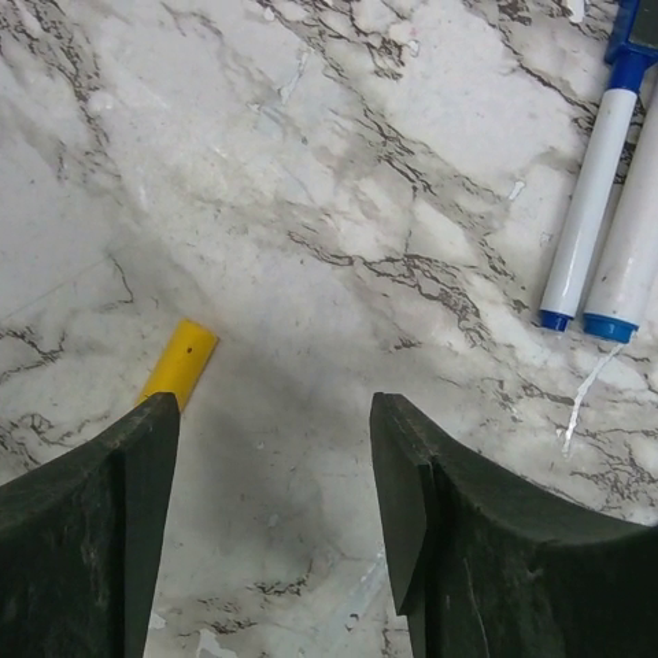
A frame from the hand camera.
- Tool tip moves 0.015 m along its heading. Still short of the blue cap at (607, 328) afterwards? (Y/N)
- Y
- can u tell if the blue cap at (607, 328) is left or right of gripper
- right
